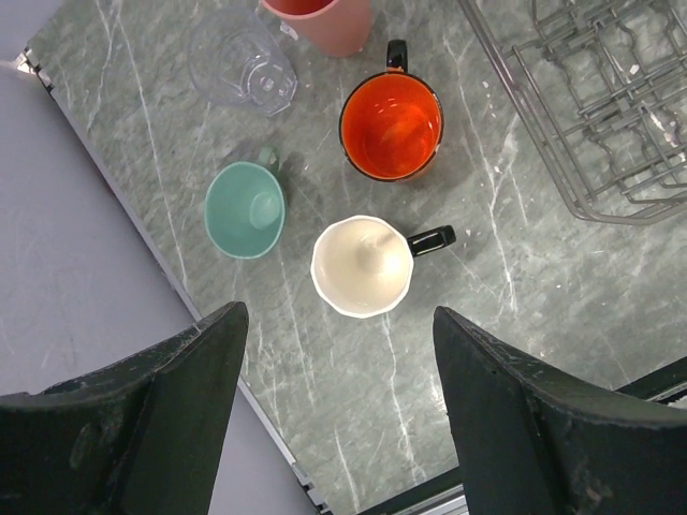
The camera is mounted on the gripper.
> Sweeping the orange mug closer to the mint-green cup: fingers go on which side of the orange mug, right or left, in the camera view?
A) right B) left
A)
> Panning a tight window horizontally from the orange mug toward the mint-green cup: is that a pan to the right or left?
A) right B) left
B)
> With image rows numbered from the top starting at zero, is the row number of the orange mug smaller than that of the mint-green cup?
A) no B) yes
B)
